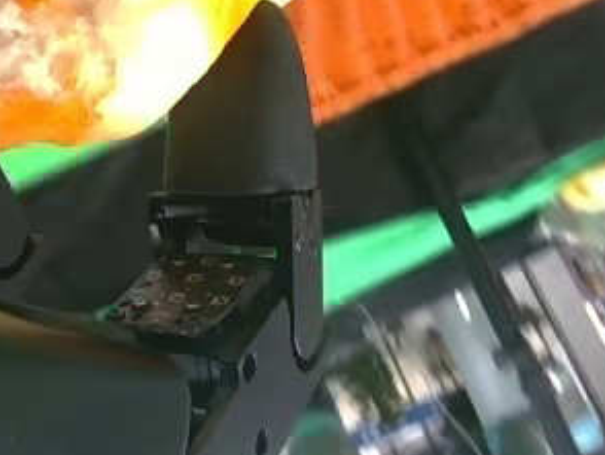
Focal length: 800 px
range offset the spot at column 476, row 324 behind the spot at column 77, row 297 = 22.8 inches
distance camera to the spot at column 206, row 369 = 4.1 inches
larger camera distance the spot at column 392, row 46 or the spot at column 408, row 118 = the spot at column 408, row 118
